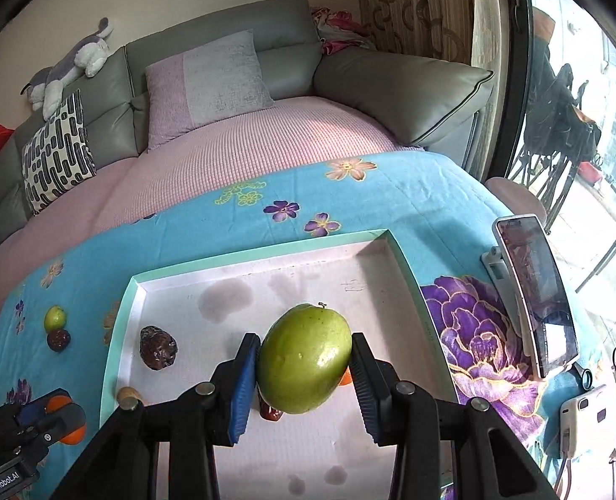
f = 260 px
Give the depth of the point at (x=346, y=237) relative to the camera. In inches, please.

I'd estimate 10 inches.

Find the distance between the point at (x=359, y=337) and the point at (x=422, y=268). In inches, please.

Around 7 inches.

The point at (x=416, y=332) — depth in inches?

Close to 8 inches.

